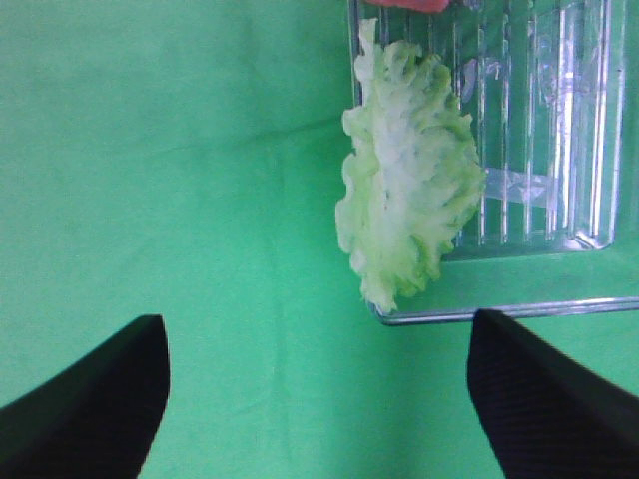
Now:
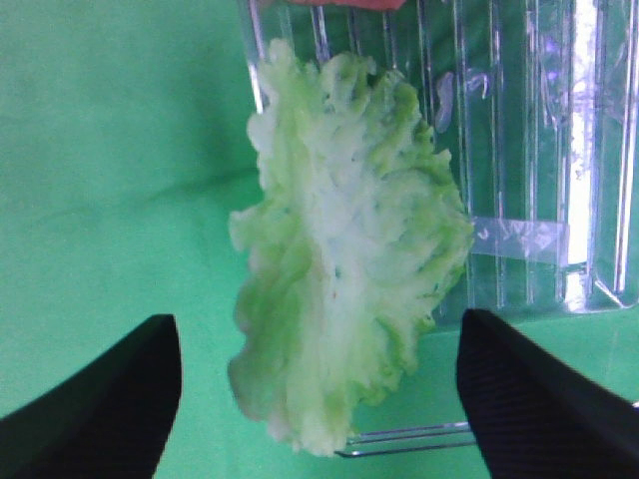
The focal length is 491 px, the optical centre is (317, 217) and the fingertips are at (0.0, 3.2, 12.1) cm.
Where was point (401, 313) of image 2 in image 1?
[429, 235]
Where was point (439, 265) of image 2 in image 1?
[459, 203]
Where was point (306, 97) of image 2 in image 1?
[375, 68]
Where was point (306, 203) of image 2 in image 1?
[373, 136]
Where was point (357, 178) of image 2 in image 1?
[404, 129]
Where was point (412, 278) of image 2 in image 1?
[439, 210]
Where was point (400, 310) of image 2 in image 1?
[429, 233]
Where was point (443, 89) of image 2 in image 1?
[468, 71]
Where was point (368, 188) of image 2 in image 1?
[411, 138]
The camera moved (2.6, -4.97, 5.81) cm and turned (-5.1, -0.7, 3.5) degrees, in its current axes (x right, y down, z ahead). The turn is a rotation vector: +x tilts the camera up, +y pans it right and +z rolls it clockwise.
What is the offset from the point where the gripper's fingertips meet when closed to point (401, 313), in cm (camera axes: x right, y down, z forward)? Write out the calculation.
Match in image 1: (429, 235)
Lens distortion: small
Corrected for the turn = (429, 235) rotated by (5.1, 0.7, -3.5) degrees = (435, 184)
Shift in y = 184 − 313 = -129 px
Pixels from centre = 184 − 217 = -33 px
Depth = (focal length × move down − pixels from centre × move ahead) ÷ shift = (491 × (-4.97) − (-33) × 5.81) ÷ (-129) = (-2440.27 − (-191.73)) ÷ (-129) = -2248.54 ÷ (-129) = 17.4 cm
Right of the camera = (x − centre x) × depth ÷ focal length = (401 − 317) × 17.4 ÷ 491 = 3.0 cm
Down from the camera = (y − centre y) × depth ÷ focal length = (313 − 217) × 17.4 ÷ 491 = 3.4 cm
From the fingertips = (right, down, depth) − fingertips = (3.0, 3.4, 17.4) − (0.0, 3.2, 12.1) = (3.0, 0.2, 5.3) cm
Would closing now pinch that exact spot? no
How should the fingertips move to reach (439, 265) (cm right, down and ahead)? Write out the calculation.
Match in image 1: (459, 203)
Lens distortion: small
Corrected for the turn = (459, 203) rotated by (5.1, 0.7, -3.5) degrees = (464, 150)
Shift in y = 150 − 265 = -115 px
Pixels from centre = 150 − 217 = -67 px
Depth = (focal length × move down − pixels from centre × move ahead) ÷ shift = (491 × (-4.97) − (-67) × 5.81) ÷ (-115) = (-2440.27 − (-389.27)) ÷ (-115) = -2051 ÷ (-115) = 17.8 cm
Right of the camera = (x − centre x) × depth ÷ focal length = (439 − 317) × 17.8 ÷ 491 = 4.4 cm
Down from the camera = (y − centre y) × depth ÷ focal length = (265 − 217) × 17.8 ÷ 491 = 1.7 cm
From the fingertips = (right, down, depth) − fingertips = (4.4, 1.7, 17.8) − (0.0, 3.2, 12.1) = (4.4, -1.5, 5.7) cm
Would closing now pinch that exact spot? no
